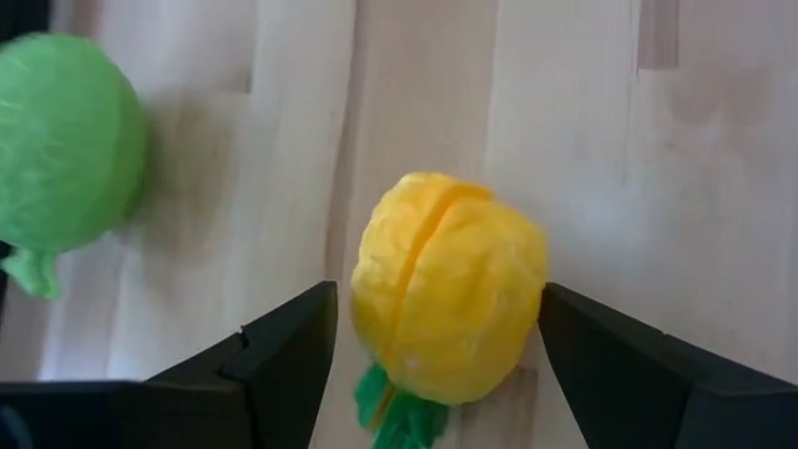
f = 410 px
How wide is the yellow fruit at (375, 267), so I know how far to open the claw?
That'd be about 4.8 cm.
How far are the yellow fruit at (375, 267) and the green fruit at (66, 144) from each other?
I'd say 10.0 cm.
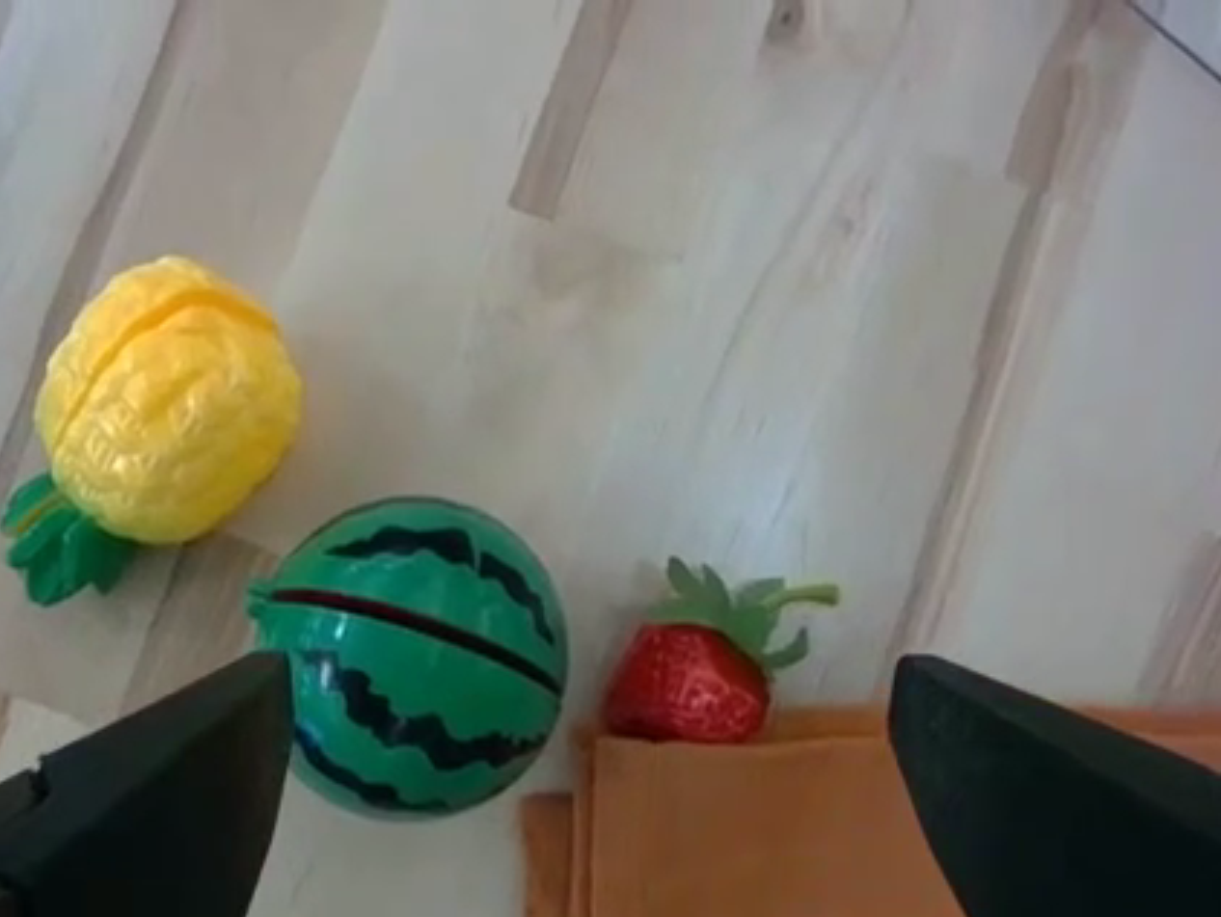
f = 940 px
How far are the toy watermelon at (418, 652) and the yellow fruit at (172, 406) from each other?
I'd say 6.8 cm.
